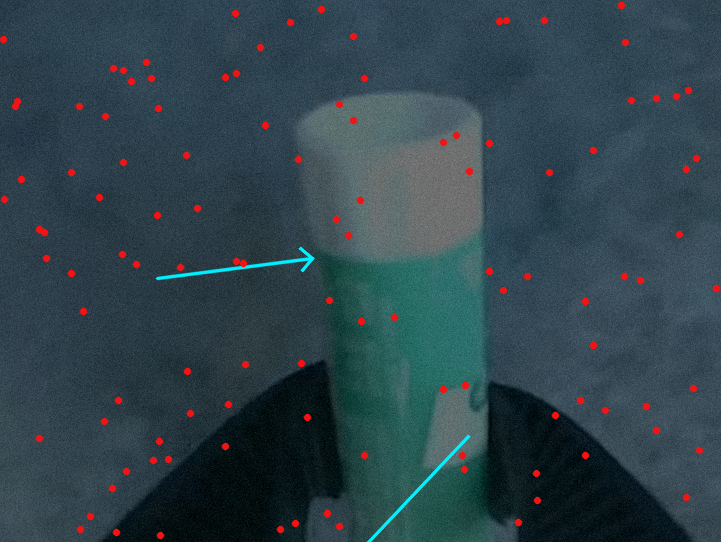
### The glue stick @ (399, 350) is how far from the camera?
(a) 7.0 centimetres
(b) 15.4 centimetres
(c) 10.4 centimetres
c

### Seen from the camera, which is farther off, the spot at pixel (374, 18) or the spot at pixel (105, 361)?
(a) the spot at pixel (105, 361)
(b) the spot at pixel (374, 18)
a

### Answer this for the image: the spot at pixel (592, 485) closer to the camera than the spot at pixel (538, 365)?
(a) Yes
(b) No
a

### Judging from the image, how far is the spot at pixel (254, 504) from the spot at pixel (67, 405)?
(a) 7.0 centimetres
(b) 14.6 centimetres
a

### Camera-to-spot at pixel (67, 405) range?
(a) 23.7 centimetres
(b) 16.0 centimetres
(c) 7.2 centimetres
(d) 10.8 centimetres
b

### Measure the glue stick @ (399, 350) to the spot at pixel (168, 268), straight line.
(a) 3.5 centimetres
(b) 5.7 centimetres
b

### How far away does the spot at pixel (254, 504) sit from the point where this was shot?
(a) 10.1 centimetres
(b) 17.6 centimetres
a

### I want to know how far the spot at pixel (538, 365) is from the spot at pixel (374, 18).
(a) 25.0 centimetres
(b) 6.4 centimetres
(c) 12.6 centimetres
b

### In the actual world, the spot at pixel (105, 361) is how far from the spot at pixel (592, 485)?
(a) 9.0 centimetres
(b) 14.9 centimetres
a

